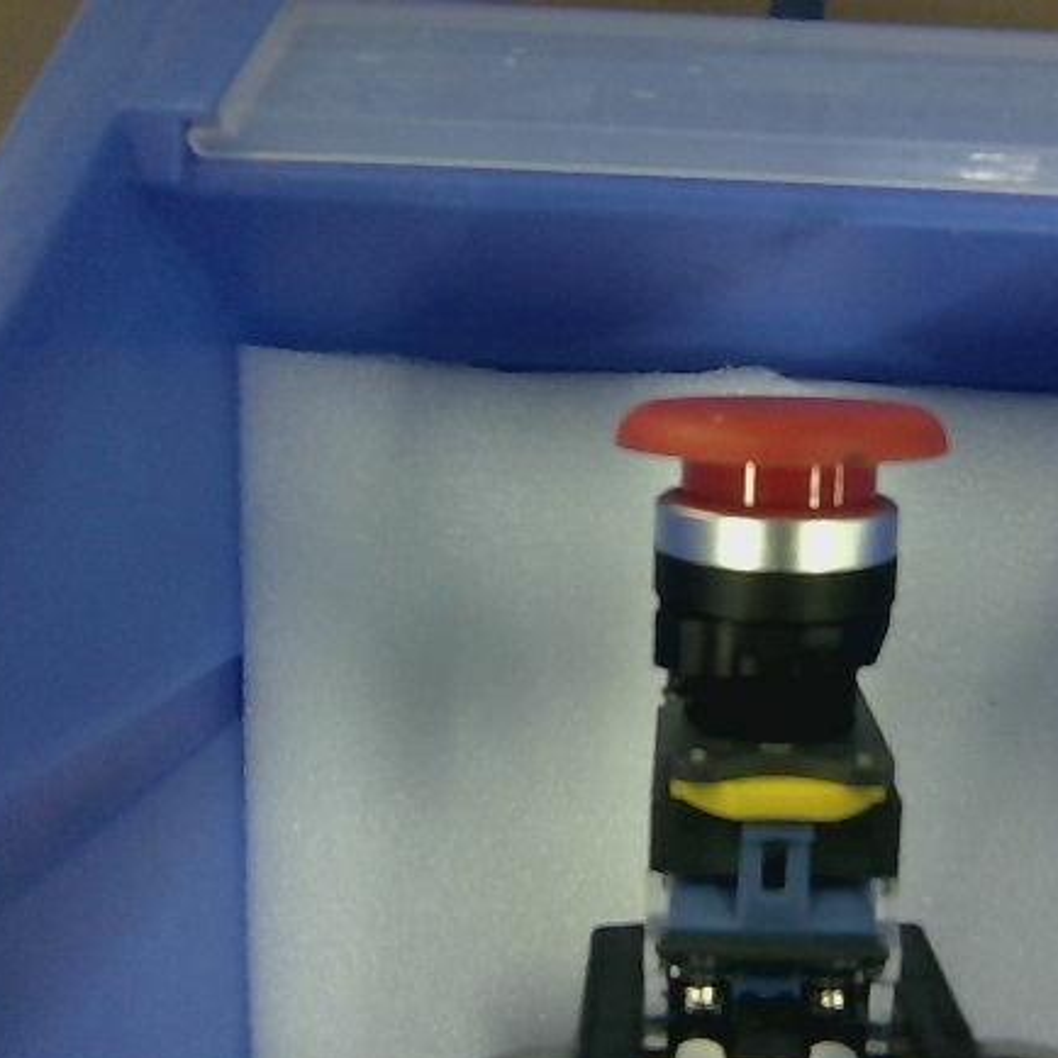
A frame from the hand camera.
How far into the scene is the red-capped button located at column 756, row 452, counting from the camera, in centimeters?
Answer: 12.7 centimeters.
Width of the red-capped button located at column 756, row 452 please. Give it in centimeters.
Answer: 1.4 centimeters.
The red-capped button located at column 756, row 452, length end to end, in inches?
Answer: 1.3 inches.
